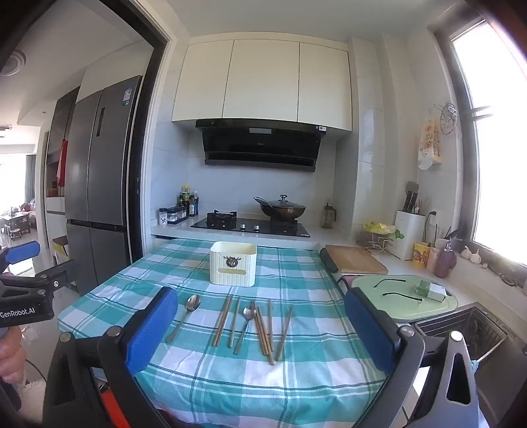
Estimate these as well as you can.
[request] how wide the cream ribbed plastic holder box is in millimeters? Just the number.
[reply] 160
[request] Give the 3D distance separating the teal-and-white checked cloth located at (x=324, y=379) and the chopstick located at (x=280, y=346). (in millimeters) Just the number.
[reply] 138
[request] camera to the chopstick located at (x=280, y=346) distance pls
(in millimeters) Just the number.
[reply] 415
